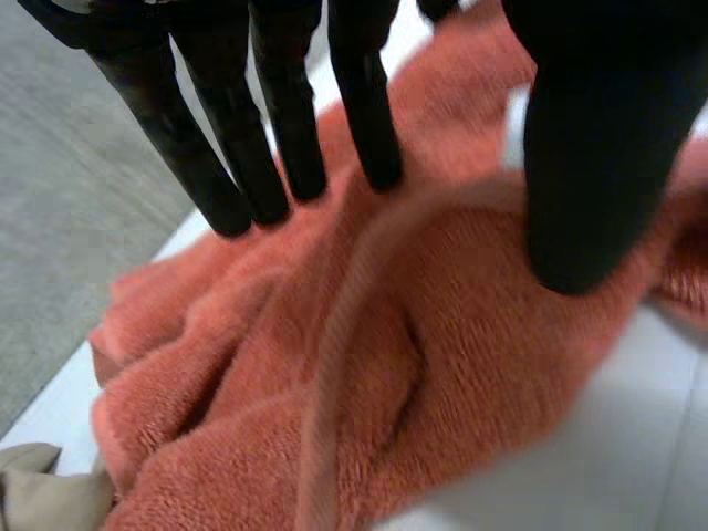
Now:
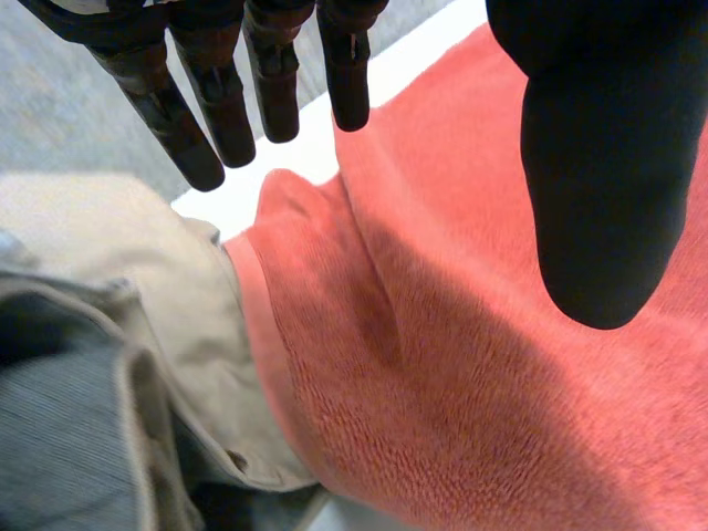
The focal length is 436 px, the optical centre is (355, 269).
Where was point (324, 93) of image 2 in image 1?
[182, 223]
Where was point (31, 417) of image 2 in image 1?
out of view
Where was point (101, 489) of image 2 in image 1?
out of view
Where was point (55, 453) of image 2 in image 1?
out of view
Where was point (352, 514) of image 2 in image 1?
out of view
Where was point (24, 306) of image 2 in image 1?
out of view
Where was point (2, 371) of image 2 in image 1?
out of view
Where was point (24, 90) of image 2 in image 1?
out of view
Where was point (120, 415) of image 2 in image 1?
out of view
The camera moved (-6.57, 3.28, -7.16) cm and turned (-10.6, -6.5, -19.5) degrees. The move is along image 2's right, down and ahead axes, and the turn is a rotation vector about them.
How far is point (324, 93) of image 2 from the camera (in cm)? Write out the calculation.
Same point in image 1: (182, 223)
Lens distortion: small
With the camera's turn undone = (182, 223) rotated by (10.6, 6.5, 19.5) degrees = (268, 95)
Disparity in x = 268 - 324 = -56 px
Pixels from centre = 268 - 355 = -87 px
Depth = (focal length · move right - pixels from centre · move ahead) / disparity = (436 · (-6.57) - (-87) · (-7.16)) / (-56) = (-2864.52 - 622.92) / (-56) = -3487.44 / (-56) = 62.3 cm
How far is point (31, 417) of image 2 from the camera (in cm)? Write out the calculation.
Same point in image 1: out of view, so can't triangulate
Depth by eye ≈ 10.8 cm
